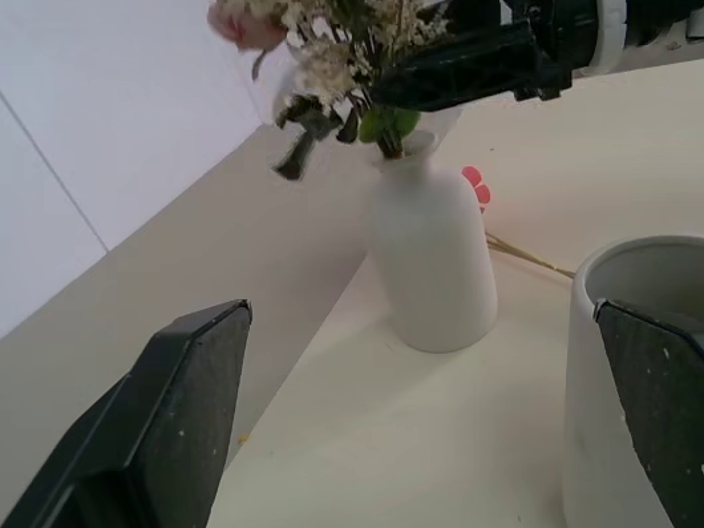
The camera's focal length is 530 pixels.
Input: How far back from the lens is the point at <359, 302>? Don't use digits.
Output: Four hundred forty-two millimetres
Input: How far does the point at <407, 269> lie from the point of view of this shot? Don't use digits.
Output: Three hundred twenty-eight millimetres
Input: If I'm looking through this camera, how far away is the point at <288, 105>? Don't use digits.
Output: Two hundred fifty-five millimetres
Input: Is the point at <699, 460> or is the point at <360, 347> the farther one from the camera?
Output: The point at <360, 347>
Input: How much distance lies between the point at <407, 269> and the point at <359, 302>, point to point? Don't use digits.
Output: One hundred twenty-one millimetres
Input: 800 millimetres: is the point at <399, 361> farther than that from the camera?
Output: No
